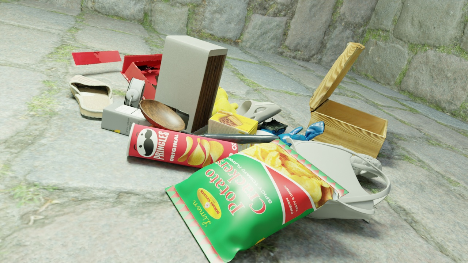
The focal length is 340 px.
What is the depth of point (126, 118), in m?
0.766
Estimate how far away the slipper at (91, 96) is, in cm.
89.6
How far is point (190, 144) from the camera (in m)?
0.668
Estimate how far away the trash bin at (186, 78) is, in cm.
85.4
